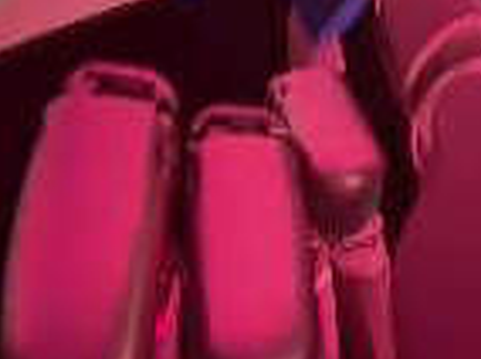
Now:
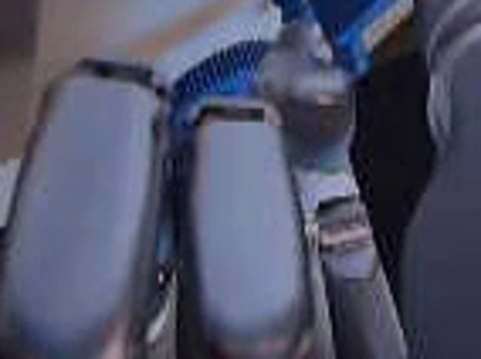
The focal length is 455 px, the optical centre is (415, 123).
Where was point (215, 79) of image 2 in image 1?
out of view
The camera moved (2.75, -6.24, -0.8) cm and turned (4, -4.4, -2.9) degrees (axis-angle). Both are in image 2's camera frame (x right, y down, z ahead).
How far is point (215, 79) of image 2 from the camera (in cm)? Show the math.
In image 1: out of view, so can't triangulate
Estimated depth ≈ 17.3 cm
